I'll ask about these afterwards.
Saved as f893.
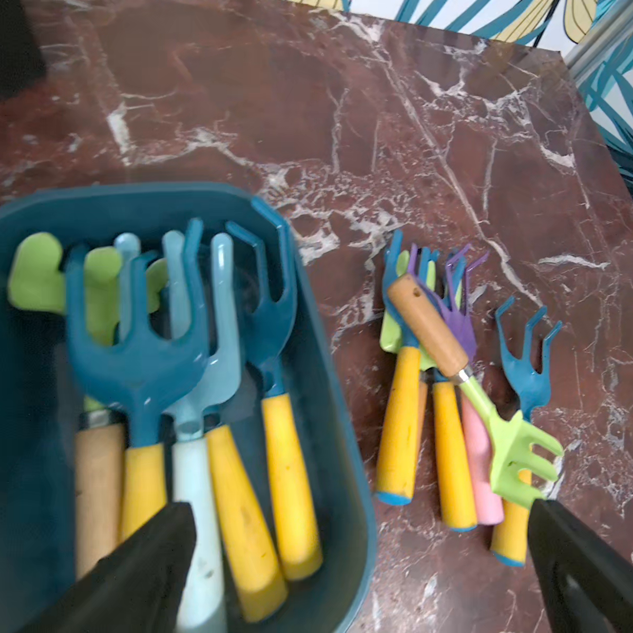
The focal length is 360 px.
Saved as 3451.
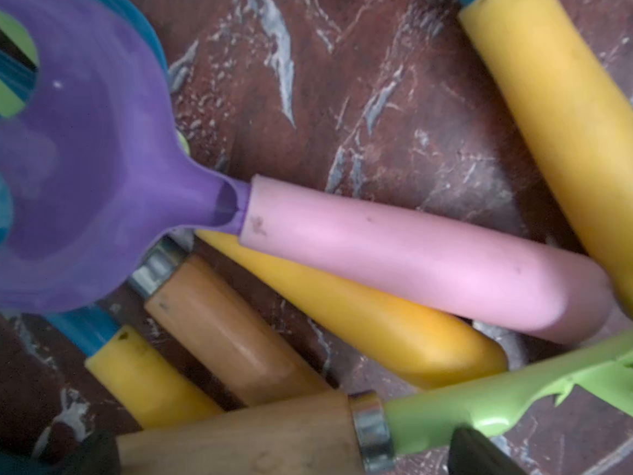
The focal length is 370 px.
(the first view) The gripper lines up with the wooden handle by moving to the right.
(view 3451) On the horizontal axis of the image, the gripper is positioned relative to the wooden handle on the right.
